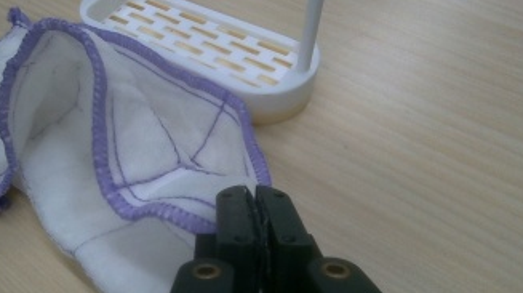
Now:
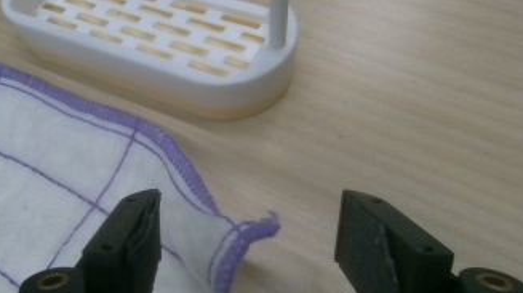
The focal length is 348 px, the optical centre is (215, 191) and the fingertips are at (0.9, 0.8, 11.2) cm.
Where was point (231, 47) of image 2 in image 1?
[263, 67]
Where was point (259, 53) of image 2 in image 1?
[287, 74]
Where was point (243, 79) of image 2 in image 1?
[273, 92]
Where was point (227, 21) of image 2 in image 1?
[262, 47]
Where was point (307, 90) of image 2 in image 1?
[321, 108]
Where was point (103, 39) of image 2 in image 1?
[159, 48]
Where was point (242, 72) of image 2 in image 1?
[272, 87]
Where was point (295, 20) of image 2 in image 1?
[318, 52]
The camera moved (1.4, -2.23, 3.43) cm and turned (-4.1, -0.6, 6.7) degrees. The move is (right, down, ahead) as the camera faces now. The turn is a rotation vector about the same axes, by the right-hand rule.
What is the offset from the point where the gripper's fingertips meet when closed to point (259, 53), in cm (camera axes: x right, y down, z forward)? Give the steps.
Match in image 1: (287, 74)
Lens distortion: small
Without the rotation = (287, 74) rotated by (4.1, 0.6, -6.7) degrees = (277, 37)
Parallax in x = 277 - 259 = 18 px
Pixels from centre = 277 - 215 = 62 px
Depth = (focal length * move right - pixels from centre * move ahead) / parallax = (348 * 1.4 - 62 * 3.43) / 18 = (487.2 - 212.66) / 18 = 274.54 / 18 = 15.3 cm
Right of the camera = (x - centre x) * depth / focal length = (259 - 215) * 15.3 / 348 = 1.9 cm
Down from the camera = (y - centre y) * depth / focal length = (53 - 191) * 15.3 / 348 = -6.1 cm
From the fingertips = (right, down, depth) - fingertips = (1.9, -6.1, 15.3) - (0.9, 0.8, 11.2) = (1.0, -6.9, 4.1) cm
Would closing now pinch that exact spot? no
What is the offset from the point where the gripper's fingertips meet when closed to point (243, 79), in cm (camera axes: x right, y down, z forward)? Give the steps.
Match in image 1: (273, 92)
Lens distortion: small
Without the rotation = (273, 92) rotated by (4.1, 0.6, -6.7) degrees = (264, 58)
Parallax in x = 264 - 243 = 21 px
Pixels from centre = 264 - 215 = 49 px
Depth = (focal length * move right - pixels from centre * move ahead) / parallax = (348 * 1.4 - 49 * 3.43) / 21 = (487.2 - 168.07) / 21 = 319.13 / 21 = 15.2 cm
Right of the camera = (x - centre x) * depth / focal length = (243 - 215) * 15.2 / 348 = 1.2 cm
Down from the camera = (y - centre y) * depth / focal length = (79 - 191) * 15.2 / 348 = -4.9 cm
From the fingertips = (right, down, depth) - fingertips = (1.2, -4.9, 15.2) - (0.9, 0.8, 11.2) = (0.3, -5.7, 4.0) cm
Would closing now pinch that exact spot? no
